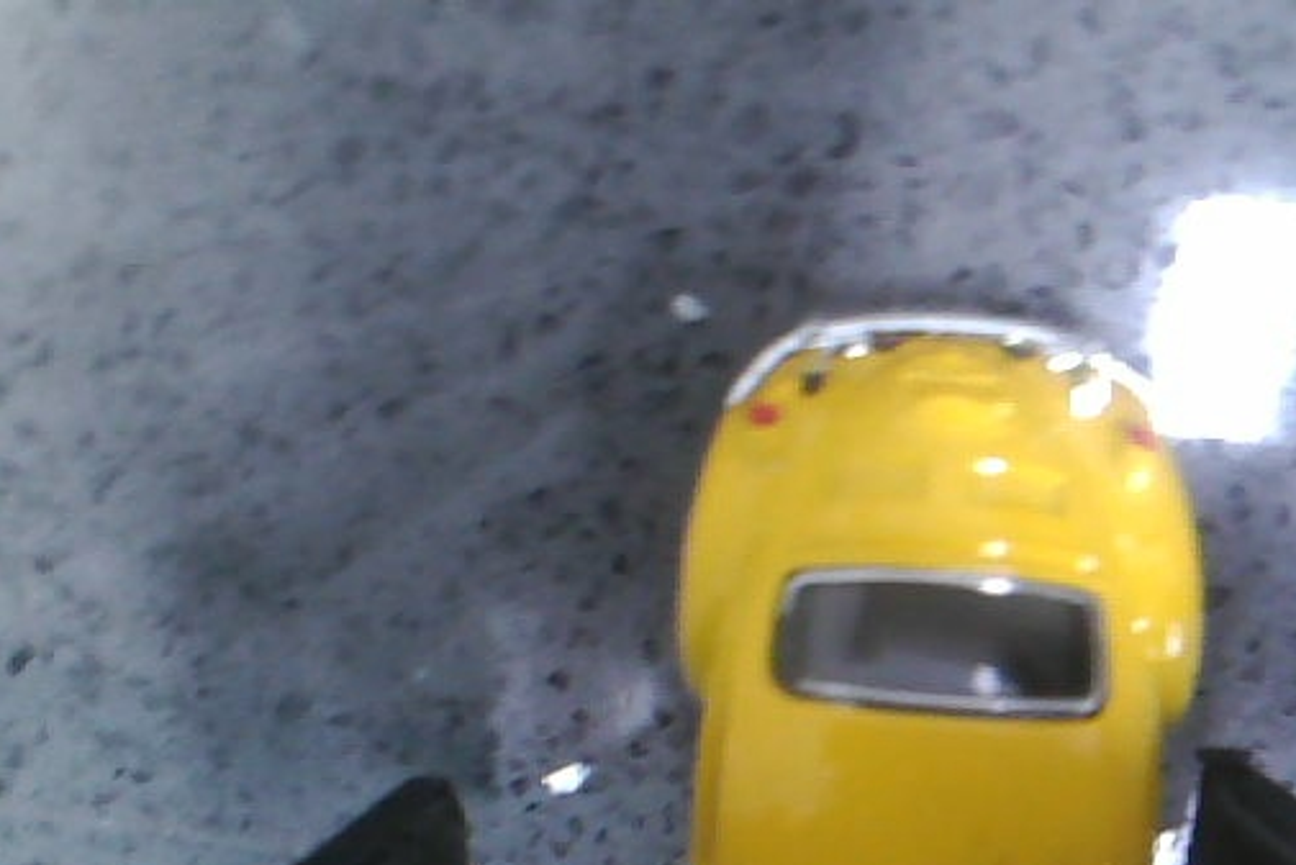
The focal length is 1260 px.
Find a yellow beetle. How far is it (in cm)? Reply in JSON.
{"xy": [943, 596], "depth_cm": 9.4}
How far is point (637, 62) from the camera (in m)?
0.111
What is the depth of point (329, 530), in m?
0.127
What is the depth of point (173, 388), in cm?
12.4
